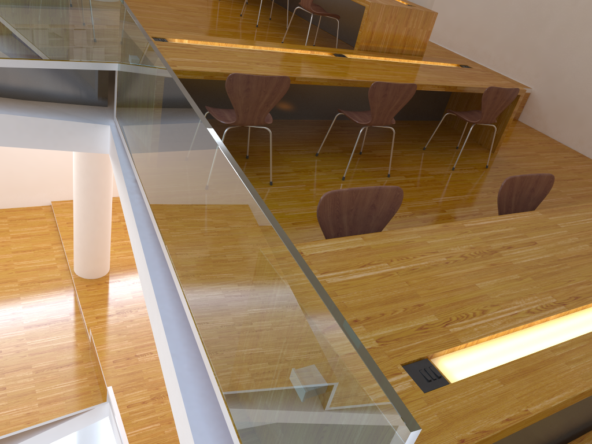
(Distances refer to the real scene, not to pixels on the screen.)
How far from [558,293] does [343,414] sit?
1004mm

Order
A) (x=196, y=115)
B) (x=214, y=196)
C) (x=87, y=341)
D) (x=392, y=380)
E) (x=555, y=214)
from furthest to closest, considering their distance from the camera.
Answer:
(x=87, y=341), (x=555, y=214), (x=196, y=115), (x=214, y=196), (x=392, y=380)

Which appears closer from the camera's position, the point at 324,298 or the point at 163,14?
the point at 324,298

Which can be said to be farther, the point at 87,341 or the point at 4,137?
the point at 87,341

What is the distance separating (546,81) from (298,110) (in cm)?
304

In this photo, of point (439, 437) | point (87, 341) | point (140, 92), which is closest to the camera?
point (439, 437)

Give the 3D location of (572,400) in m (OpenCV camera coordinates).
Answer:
(0.71, 0.46, 1.32)

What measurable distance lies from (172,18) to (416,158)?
8.53 ft

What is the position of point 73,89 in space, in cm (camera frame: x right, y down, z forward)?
(-155, -92, 356)

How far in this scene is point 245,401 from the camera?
5.27 ft

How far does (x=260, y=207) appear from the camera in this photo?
143cm

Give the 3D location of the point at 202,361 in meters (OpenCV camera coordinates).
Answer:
(-0.42, 0.62, 2.27)

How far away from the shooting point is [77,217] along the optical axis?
5.96 meters

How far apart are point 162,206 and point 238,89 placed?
2.51ft

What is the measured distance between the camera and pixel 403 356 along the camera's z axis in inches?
50.8

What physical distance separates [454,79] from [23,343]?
16.5 ft

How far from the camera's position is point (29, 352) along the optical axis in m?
5.37

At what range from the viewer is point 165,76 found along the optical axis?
229cm

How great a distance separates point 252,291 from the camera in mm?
1505

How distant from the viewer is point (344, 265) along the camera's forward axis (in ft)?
5.17

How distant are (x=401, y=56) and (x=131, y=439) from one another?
413cm

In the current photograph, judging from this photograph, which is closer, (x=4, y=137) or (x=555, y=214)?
(x=555, y=214)

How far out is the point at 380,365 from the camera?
1248mm
